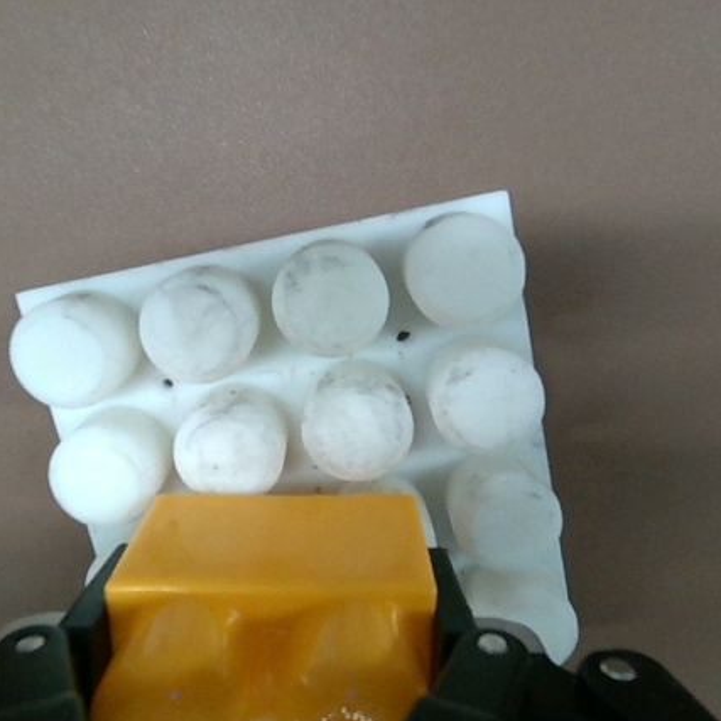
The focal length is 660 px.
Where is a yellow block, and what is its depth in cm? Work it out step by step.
Pixel: (262, 608)
Opposite edges: (108, 610), (433, 610)
Size in pixels = 433 − 108 = 325 px
Real size ≈ 6.1 cm
Depth = focal length × real size / size in pixels = 660 × 6.1 / 325 = 12.4 cm
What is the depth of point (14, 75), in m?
0.163
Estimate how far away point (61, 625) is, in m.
0.119
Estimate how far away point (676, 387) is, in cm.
17.8
